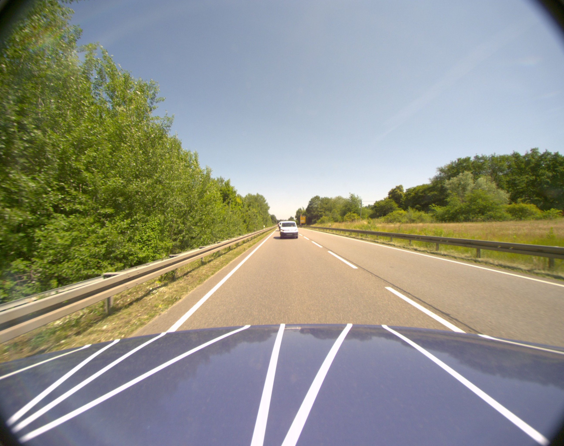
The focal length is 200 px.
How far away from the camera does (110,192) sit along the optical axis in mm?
5005

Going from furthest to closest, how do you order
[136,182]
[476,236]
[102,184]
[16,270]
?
1. [476,236]
2. [136,182]
3. [102,184]
4. [16,270]

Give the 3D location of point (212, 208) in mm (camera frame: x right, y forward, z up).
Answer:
(-5510, 15393, 1259)

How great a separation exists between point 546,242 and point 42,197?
1714cm

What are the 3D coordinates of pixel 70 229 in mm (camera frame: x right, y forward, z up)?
(-5010, 4665, -91)

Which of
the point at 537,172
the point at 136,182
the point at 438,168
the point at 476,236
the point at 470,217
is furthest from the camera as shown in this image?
the point at 438,168

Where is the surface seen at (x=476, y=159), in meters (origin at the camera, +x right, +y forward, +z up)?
(45.53, 46.52, 15.41)

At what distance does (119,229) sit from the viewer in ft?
17.3

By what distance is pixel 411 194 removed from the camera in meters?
68.0

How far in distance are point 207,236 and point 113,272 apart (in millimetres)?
7509

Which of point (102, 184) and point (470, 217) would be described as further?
point (470, 217)

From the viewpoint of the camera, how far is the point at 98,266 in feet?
16.2

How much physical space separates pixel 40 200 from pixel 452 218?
151 ft

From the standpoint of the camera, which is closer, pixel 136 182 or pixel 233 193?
pixel 136 182

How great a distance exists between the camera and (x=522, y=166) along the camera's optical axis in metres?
45.9

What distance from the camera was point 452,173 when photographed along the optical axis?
48.4 m

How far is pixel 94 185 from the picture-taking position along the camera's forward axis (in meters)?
5.36

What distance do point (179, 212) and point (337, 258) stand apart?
8.38 meters

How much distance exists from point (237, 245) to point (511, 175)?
223 ft

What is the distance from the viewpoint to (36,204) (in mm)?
3945

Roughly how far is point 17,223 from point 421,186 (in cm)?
7559

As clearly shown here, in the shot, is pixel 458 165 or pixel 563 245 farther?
pixel 458 165

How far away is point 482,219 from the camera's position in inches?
1238
